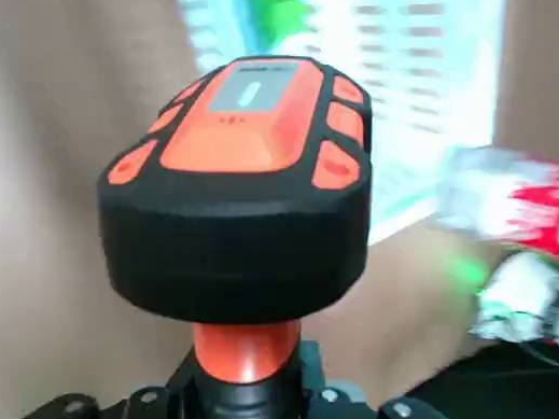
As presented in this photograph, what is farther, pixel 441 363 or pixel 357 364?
pixel 441 363

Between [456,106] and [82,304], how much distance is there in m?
0.444

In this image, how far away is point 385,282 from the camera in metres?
0.701

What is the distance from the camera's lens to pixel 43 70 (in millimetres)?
371

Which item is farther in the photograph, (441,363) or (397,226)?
(441,363)

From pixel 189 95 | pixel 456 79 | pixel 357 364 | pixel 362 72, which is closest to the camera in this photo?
pixel 189 95

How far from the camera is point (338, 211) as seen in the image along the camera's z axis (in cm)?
8.0

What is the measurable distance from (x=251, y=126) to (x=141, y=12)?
35.3 centimetres

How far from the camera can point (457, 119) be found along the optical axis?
389 mm

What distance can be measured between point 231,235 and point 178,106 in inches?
2.39

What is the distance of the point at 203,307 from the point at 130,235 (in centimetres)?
2.1

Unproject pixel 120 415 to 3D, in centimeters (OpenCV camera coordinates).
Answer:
(-3.9, 5.1, 10.1)

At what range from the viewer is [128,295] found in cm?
9.1

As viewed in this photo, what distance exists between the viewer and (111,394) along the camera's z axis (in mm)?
536

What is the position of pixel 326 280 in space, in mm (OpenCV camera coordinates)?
(10, 14, 84)

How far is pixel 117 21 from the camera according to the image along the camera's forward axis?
385 mm

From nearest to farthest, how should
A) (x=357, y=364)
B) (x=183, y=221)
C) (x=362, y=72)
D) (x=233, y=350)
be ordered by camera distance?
(x=183, y=221) < (x=233, y=350) < (x=362, y=72) < (x=357, y=364)

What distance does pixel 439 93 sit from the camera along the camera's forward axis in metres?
0.390

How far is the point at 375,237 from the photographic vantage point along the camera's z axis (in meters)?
0.395

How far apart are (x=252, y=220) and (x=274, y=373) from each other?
5.6 cm

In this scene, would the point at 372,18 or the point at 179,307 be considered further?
the point at 372,18

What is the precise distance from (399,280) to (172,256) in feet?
2.246

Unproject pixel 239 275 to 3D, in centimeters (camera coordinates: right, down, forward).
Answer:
(-0.8, 1.3, 8.1)
